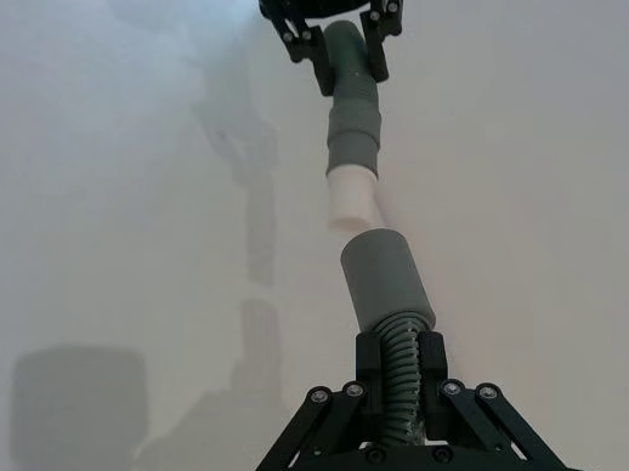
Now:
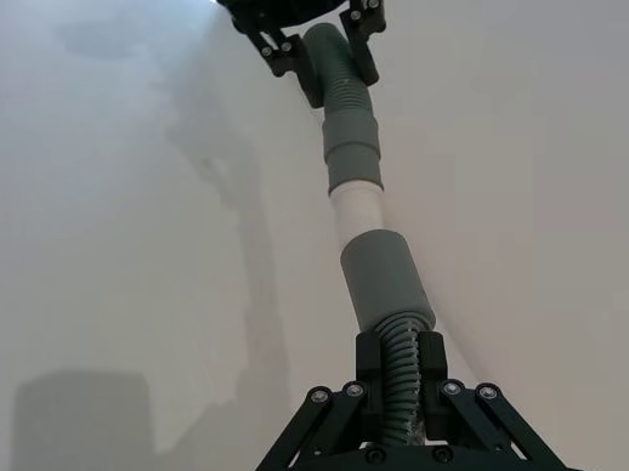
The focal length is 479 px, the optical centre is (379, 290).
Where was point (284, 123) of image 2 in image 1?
[305, 114]
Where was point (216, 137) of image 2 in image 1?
[236, 117]
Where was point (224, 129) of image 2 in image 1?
[244, 110]
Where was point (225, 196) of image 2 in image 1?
[234, 172]
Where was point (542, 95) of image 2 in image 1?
[558, 120]
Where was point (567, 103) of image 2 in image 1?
[582, 131]
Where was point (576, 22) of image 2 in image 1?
[601, 54]
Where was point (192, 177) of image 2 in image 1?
[206, 150]
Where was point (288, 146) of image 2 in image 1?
[305, 136]
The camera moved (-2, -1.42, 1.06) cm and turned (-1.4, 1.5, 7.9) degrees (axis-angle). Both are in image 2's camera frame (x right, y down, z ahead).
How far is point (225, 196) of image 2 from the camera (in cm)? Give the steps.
Match in image 1: (234, 172)
Lens distortion: small
Corrected for the turn = (234, 172) rotated by (1.4, -1.5, -7.9) degrees = (203, 181)
Disparity in x = 203 - 225 = -22 px
Pixels from centre = 203 - 379 = -176 px
Depth = (focal length × move right - pixels from centre × move ahead) / disparity = (479 × (-2) - (-176) × 1.06) / (-22) = (-958 - (-186.56)) / (-22) = -771.44 / (-22) = 35.1 cm
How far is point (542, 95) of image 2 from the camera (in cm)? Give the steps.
Match in image 1: (558, 120)
Lens distortion: small
Corrected for the turn = (558, 120) rotated by (1.4, -1.5, -7.9) degrees = (520, 86)
Disparity in x = 520 - 542 = -22 px
Pixels from centre = 520 - 379 = 141 px
Depth = (focal length × move right - pixels from centre × move ahead) / disparity = (479 × (-2) - 141 × 1.06) / (-22) = (-958 - 149.46) / (-22) = -1107.46 / (-22) = 50.3 cm
